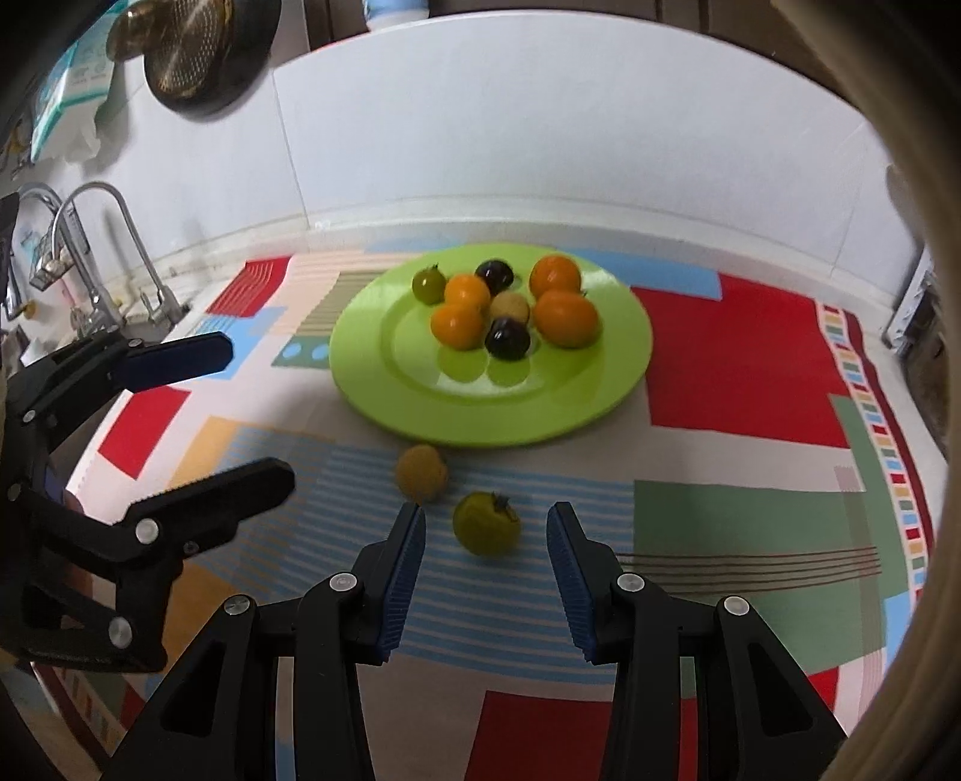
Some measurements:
(1) How distant is the yellow-green tomato at (487, 523) from the small tan round fruit at (422, 473)?
Solution: 3.9 centimetres
(2) How wide is the small tan round fruit at (422, 473) where the fingers would close on it?
Solution: 2.5 centimetres
(3) How far should the jaws open to grab the yellow-green tomato at (487, 523)?
Solution: 2.9 centimetres
(4) Give the depth of the lime-green plate at (385, 367) relative to the camera.
Solution: 22.5 centimetres
(5) For my depth test, please say which of the mat at (745, 355) and the small tan round fruit at (422, 473) is the farther object.
Solution: The mat
